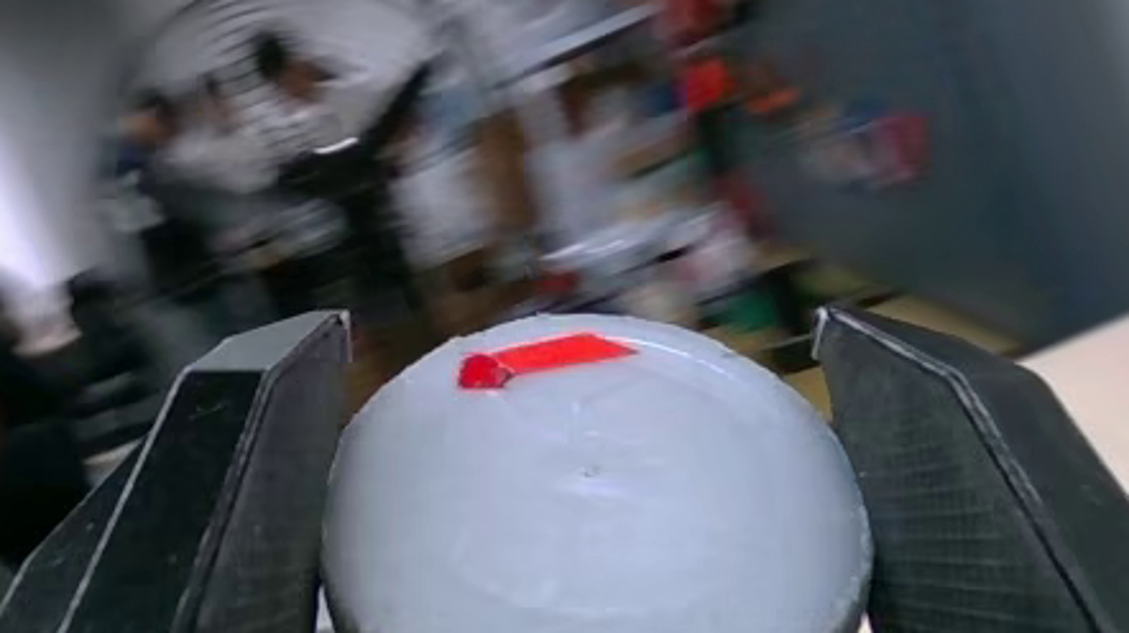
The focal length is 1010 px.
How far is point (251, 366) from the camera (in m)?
0.08
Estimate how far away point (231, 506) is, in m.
0.06
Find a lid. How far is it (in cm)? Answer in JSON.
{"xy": [596, 550], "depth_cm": 8.0}
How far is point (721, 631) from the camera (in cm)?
7.4
